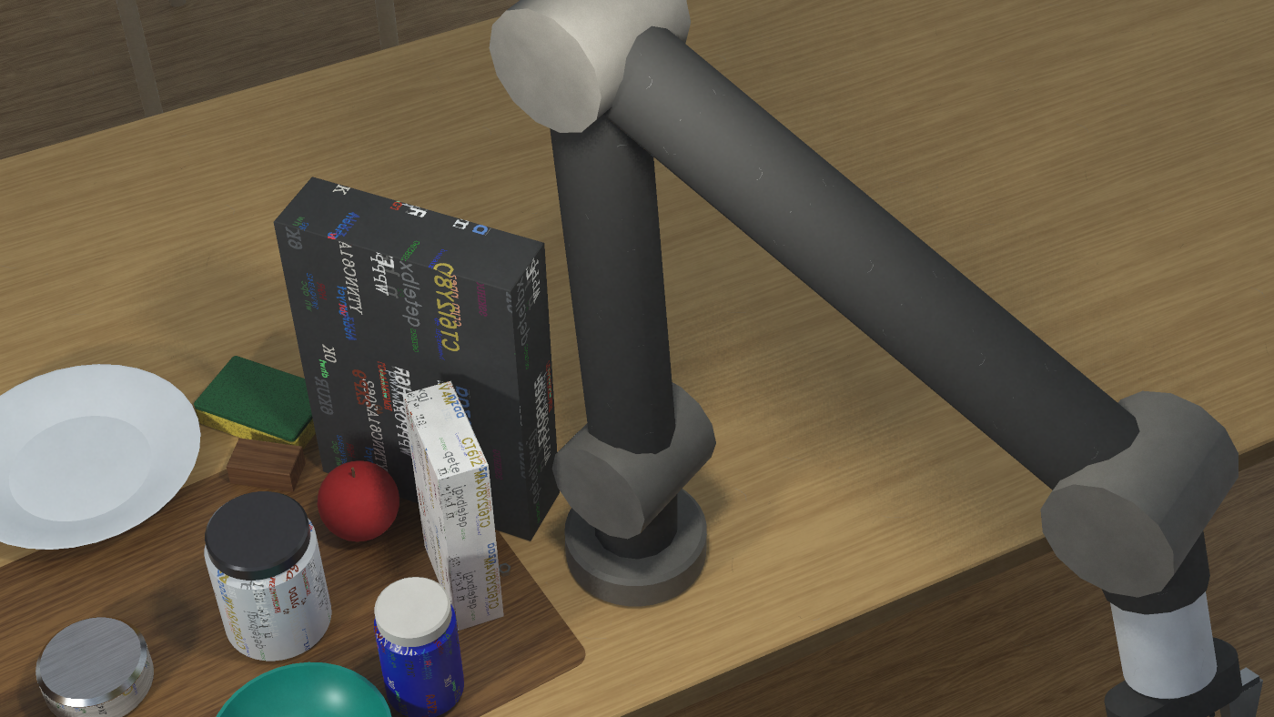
What's the camera's distance to the block at (266, 465)? In cm, please. Just the number.
157
How far off is the can at (95, 669) from whoever took this picture? In cm, please. Just the number.
141
How far is pixel (1071, 513) from me, looking through this camera? In cm, please. Just the number.
114
whats closer to the camera pixel (987, 380) or the sponge at (257, 404)
pixel (987, 380)
Give me the range from the camera to the plate at (90, 454). In cm, please. Just the number.
161
